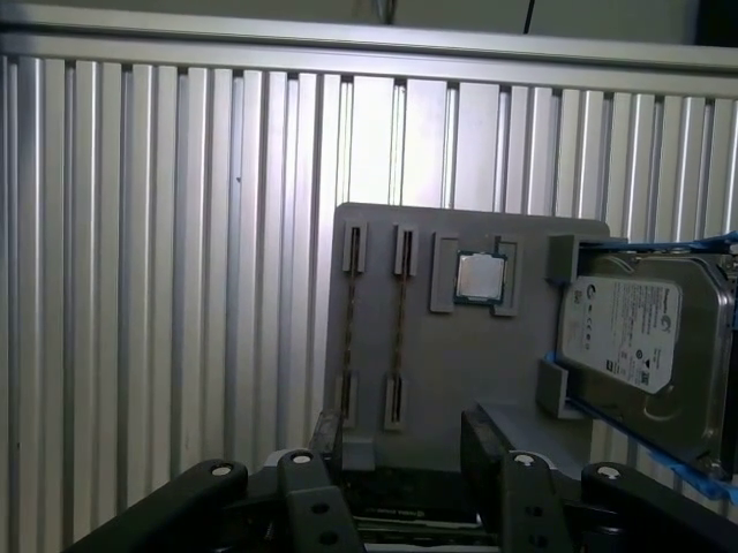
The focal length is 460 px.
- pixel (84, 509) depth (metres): 0.342
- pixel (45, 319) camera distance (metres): 0.334
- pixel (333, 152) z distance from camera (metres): 0.334
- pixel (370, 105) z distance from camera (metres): 0.333
